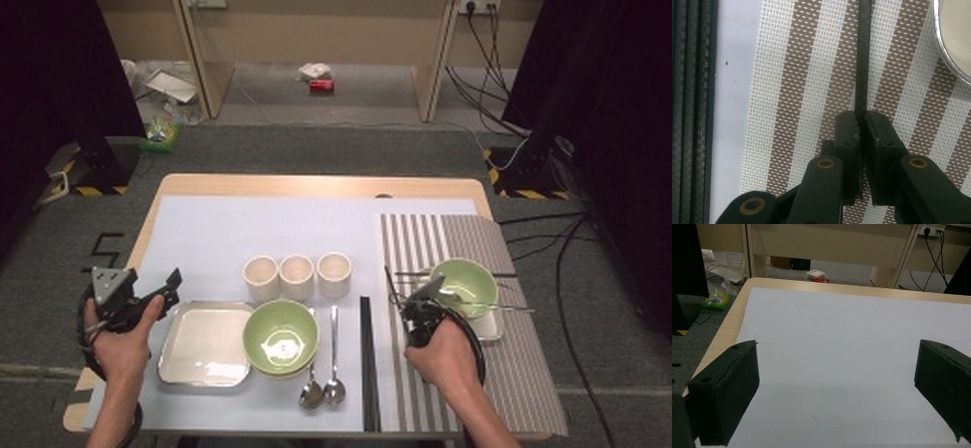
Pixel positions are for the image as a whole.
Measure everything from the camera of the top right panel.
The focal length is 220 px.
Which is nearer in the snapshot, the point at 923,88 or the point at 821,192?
the point at 821,192

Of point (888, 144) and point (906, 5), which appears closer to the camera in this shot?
point (888, 144)

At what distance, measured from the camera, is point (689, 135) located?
0.12 metres

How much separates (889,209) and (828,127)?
57 mm

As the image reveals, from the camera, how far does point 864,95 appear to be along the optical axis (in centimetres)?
10.0

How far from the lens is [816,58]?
0.330 feet

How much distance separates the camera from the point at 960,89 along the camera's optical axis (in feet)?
0.31

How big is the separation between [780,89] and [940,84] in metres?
0.07

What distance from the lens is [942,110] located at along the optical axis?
99mm

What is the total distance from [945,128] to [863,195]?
5.5 cm

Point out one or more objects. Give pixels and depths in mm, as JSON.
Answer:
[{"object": "striped mat", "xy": [794, 94], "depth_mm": 106}]

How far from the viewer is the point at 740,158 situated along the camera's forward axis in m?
0.12

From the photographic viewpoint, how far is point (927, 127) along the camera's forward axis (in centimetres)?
10.2

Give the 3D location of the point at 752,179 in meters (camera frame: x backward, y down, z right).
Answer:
(-0.122, 0.037, -0.038)

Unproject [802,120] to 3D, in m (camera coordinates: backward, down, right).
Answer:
(-0.109, 0.004, -0.009)

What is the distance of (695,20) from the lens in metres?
0.10

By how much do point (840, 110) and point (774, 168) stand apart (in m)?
0.05

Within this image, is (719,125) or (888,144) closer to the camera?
(888,144)
